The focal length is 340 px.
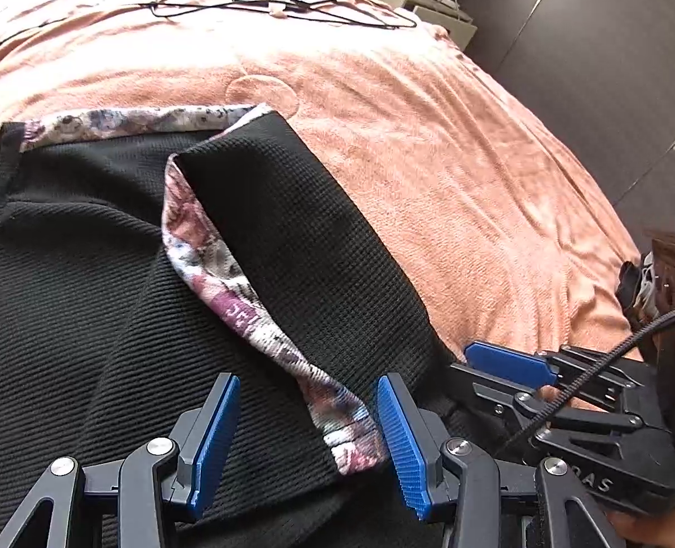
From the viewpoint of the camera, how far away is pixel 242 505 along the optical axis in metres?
0.098

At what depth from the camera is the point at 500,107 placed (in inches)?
12.53

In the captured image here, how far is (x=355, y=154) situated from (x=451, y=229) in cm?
8.3

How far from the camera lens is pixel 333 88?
23.9 centimetres

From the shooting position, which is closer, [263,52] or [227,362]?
[227,362]

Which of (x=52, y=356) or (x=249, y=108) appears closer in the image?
(x=52, y=356)

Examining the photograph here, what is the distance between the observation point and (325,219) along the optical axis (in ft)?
0.514

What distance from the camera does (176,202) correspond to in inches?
5.28

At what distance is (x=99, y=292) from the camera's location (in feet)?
0.402

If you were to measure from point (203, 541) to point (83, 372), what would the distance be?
8.0 cm

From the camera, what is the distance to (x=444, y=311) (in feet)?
0.637

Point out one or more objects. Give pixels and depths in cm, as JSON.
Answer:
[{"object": "peach blanket", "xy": [443, 142], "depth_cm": 26.0}]

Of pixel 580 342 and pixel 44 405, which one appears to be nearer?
pixel 44 405

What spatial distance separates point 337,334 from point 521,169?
274mm

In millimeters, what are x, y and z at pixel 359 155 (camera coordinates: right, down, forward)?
(16, -80, 223)

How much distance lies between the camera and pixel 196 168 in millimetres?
139

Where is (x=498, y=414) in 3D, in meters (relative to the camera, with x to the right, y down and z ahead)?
(0.077, 0.064, 0.139)

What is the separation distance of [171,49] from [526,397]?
13.11 inches
